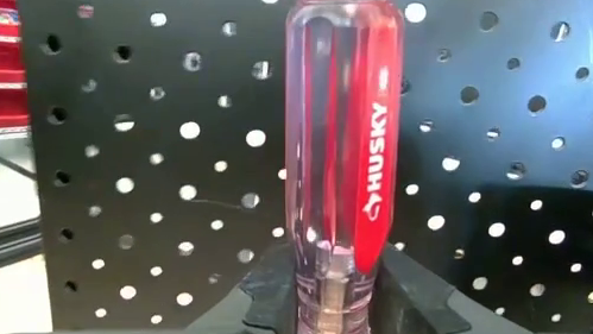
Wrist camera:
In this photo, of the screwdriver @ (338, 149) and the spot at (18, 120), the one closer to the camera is the screwdriver @ (338, 149).
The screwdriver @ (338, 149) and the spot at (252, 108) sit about 8.3cm from each other.
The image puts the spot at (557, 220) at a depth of 15.7cm.
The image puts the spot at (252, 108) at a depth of 14.9cm.
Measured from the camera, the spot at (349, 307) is 8.2cm away.
